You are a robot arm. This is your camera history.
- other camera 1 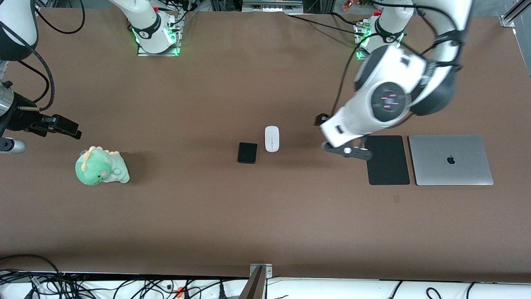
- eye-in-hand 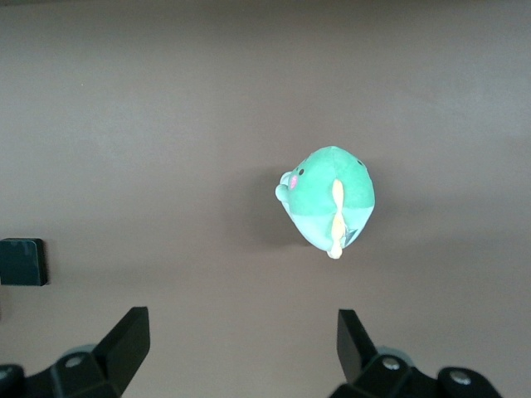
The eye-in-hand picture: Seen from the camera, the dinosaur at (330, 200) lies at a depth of 357 mm.
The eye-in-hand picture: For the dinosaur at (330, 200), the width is 110 mm.
